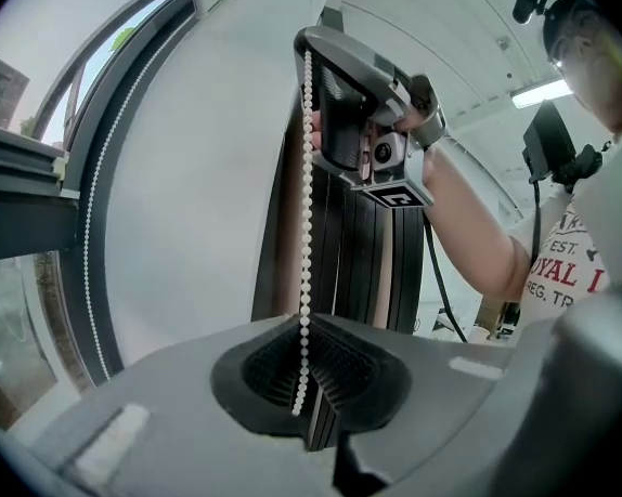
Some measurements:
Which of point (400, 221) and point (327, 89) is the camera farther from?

Point (400, 221)

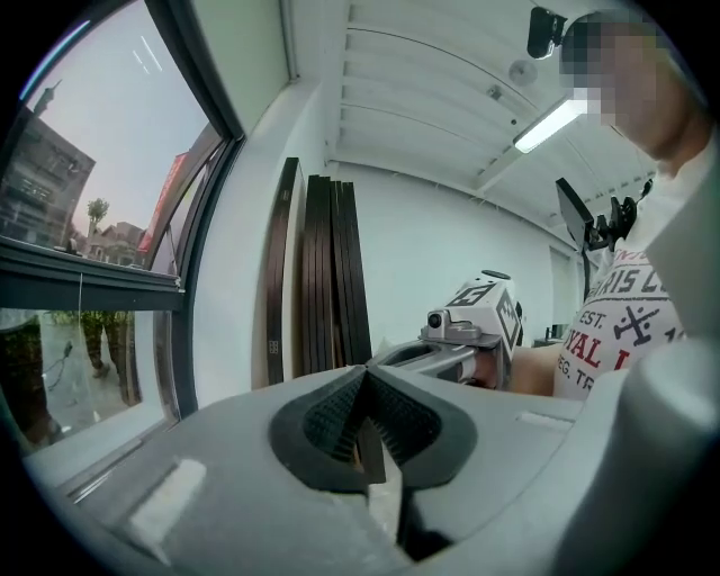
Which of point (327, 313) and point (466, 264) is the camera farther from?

Point (466, 264)

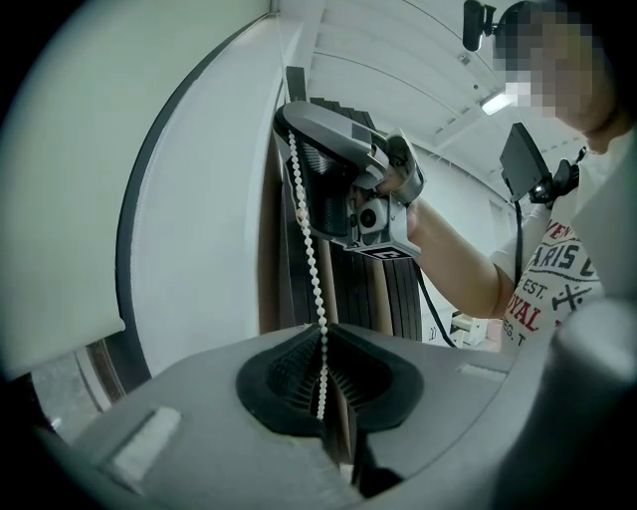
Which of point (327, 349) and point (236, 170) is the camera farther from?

Point (236, 170)

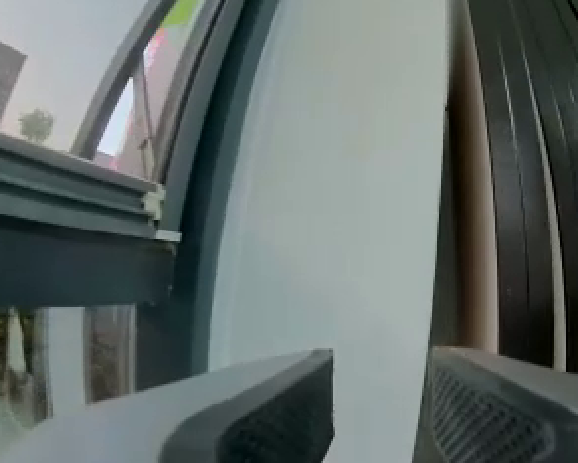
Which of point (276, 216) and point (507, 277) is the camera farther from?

Point (276, 216)

